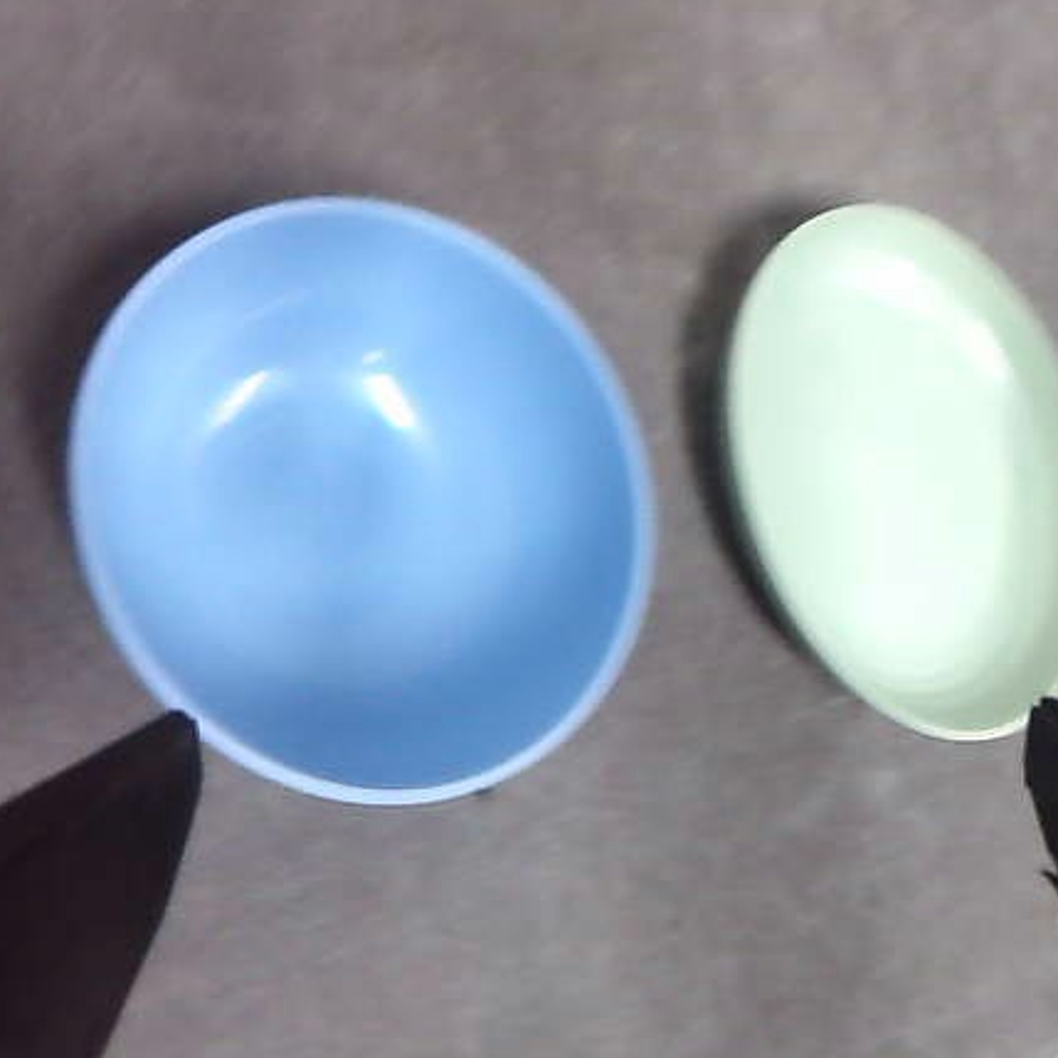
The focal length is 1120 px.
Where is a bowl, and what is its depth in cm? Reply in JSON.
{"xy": [361, 489], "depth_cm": 30.1}
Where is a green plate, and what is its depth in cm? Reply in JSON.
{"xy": [913, 464], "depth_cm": 43.7}
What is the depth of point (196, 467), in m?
0.275
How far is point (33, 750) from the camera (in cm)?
24.6
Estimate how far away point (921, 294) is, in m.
0.455
